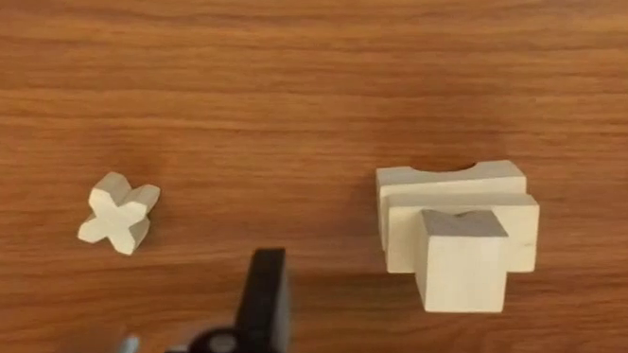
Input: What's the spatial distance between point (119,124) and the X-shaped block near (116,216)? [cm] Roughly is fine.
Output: About 4 centimetres.
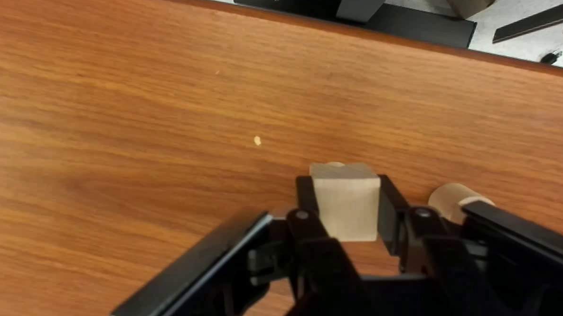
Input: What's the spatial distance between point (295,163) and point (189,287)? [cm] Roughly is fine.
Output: About 14 centimetres.
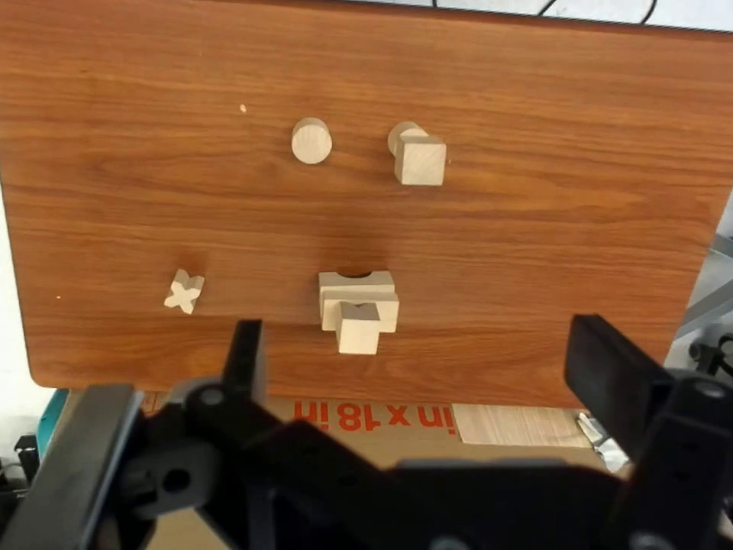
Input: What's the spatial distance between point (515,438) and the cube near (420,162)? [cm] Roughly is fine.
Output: About 31 centimetres.
